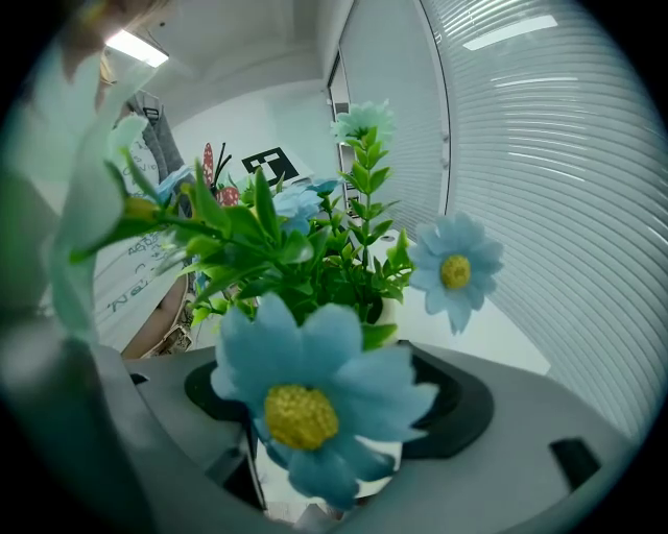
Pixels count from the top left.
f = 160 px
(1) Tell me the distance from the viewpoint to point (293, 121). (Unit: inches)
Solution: 68.7
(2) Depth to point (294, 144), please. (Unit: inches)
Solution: 75.5
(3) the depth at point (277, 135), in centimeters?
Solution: 181.5
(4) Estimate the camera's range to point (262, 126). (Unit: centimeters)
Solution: 171.9
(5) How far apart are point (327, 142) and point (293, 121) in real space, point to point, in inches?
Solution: 22.6
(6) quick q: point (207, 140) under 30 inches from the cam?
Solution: no
